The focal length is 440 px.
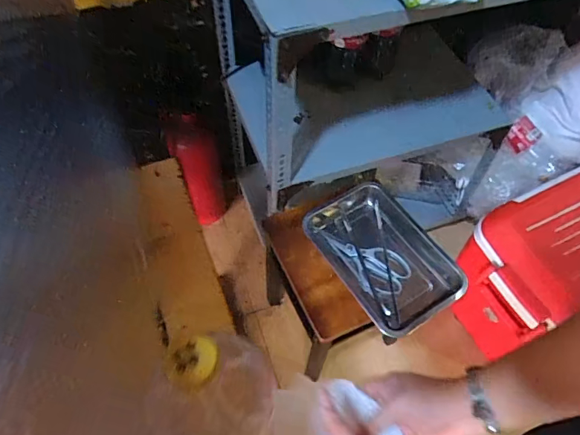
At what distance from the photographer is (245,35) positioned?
3.388ft

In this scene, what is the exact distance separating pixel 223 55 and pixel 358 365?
0.96m

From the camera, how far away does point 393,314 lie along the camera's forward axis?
84.9 centimetres

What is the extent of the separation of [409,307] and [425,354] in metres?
0.56

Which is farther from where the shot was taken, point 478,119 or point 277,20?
point 478,119

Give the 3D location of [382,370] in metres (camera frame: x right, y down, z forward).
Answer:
(0.278, 0.462, 1.339)

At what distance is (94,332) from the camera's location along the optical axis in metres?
0.53

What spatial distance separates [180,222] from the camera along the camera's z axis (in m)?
0.65

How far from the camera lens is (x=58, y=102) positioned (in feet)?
3.37

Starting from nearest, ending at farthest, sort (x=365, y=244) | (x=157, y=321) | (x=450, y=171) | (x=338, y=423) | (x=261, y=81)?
(x=338, y=423) < (x=157, y=321) < (x=365, y=244) < (x=261, y=81) < (x=450, y=171)

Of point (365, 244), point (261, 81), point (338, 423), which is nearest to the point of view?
point (338, 423)

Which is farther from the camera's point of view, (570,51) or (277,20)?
(570,51)

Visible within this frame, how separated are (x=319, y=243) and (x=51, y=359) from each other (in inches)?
21.48

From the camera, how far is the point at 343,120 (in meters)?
1.11

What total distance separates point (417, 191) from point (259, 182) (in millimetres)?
481

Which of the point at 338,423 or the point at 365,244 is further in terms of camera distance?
the point at 365,244

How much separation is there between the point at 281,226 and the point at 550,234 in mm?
612

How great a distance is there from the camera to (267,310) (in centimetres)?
126.6

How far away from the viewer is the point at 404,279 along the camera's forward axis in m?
0.90

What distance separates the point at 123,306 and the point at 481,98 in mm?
1057

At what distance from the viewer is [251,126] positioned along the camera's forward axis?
125.2cm

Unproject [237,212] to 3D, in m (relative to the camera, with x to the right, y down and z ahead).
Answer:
(-0.167, -0.016, 1.400)

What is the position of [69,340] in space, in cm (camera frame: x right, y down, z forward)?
(-25.7, 14.4, 51.8)
